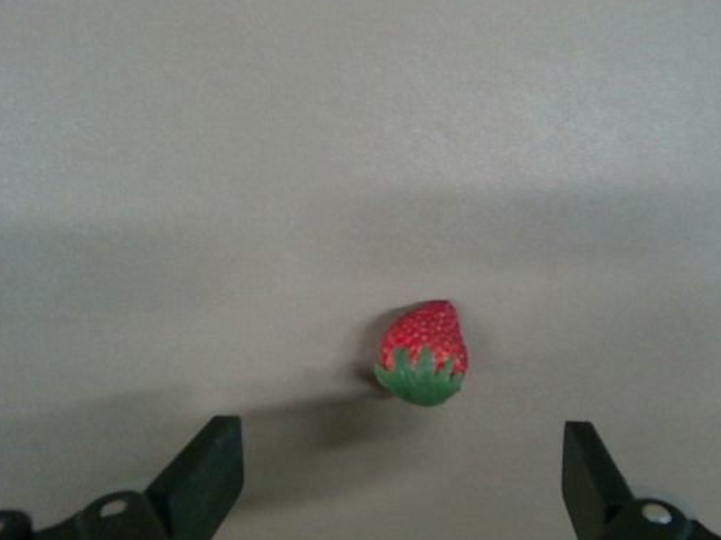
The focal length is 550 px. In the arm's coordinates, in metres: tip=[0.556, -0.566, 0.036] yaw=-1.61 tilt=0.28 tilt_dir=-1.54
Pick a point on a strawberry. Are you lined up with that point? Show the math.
Strawberry: pixel (422, 365)
Spot straight below the gripper: (380, 407)
Offset right in the picture ≈ 0.009 m
Offset up in the picture ≈ 0.022 m
Picture right, in the arm's axes = (cos(yaw), sin(yaw)) = (cos(-1.61), sin(-1.61)) = (-0.039, -0.999)
Picture up, in the arm's axes = (-sin(yaw), cos(yaw)) = (0.999, -0.039)
Move = offset right × picture right + offset up × picture up = 0.009 × (-0.039, -0.999) + 0.022 × (0.999, -0.039) = (0.022, -0.010) m
Target = tip + move = (0.556, -0.566) + (0.022, -0.010) = (0.578, -0.576) m
Length of the move = √(0.022² + (-0.010)²) = 0.024 m
Lined up (within 0.02 m)? 0.024 ≥ 0.02, so no
